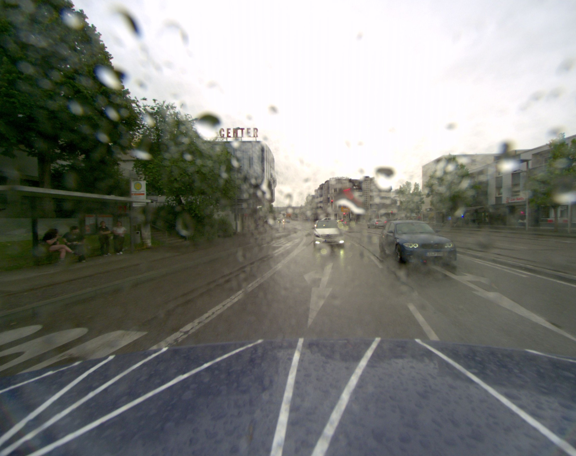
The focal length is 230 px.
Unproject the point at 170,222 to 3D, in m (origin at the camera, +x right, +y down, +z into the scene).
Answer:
(-8.25, -0.43, 16.60)

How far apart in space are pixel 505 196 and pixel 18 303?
42442mm

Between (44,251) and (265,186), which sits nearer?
(44,251)

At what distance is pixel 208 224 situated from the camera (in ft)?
61.2

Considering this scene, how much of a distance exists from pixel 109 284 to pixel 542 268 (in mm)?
12560

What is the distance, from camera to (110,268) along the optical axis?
8621mm

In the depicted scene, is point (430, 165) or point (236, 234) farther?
point (430, 165)

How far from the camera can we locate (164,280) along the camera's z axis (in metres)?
7.17

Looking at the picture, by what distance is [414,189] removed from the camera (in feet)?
151

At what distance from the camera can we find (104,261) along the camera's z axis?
31.8ft

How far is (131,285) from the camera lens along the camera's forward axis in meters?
6.15

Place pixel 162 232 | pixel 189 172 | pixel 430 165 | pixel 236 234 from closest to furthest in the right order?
pixel 189 172 → pixel 162 232 → pixel 236 234 → pixel 430 165

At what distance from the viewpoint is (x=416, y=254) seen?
286 inches

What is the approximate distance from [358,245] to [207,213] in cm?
1201

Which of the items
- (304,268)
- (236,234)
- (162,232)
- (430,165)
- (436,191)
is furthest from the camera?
(430,165)

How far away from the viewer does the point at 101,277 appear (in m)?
7.37

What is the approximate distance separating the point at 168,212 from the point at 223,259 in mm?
9121

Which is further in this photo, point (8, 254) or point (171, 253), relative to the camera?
point (171, 253)

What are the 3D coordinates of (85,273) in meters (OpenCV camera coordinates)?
(-6.52, 1.48, 7.83)

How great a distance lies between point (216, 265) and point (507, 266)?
33.7 feet

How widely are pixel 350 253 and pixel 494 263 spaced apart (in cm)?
517

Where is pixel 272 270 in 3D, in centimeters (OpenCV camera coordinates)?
(-49, 144, 776)

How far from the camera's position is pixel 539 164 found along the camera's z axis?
24487 mm
